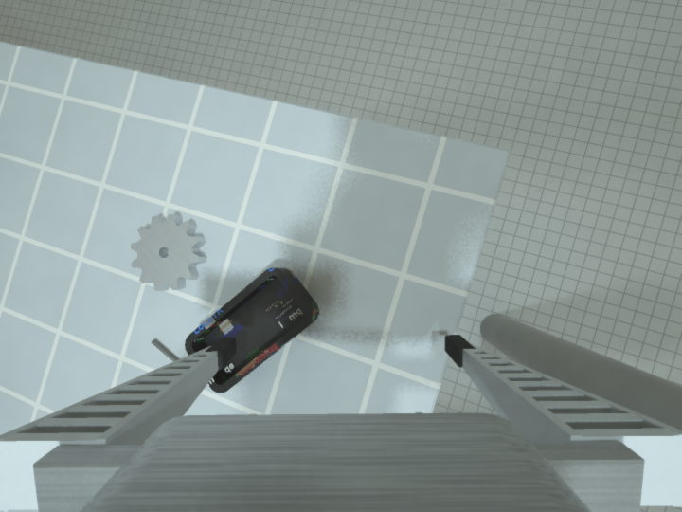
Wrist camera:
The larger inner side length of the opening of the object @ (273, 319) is 0.06 meters.
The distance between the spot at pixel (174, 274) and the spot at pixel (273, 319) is 0.07 meters.
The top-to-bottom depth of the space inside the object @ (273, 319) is 0.01 meters.
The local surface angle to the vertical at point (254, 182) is 90°.
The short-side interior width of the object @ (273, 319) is 0.03 meters.
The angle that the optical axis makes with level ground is 81°.
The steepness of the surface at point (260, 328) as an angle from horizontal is 0°.
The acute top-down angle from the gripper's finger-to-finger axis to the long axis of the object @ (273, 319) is 38°.
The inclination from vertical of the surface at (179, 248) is 90°.
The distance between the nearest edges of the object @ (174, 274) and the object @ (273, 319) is 0.03 meters.
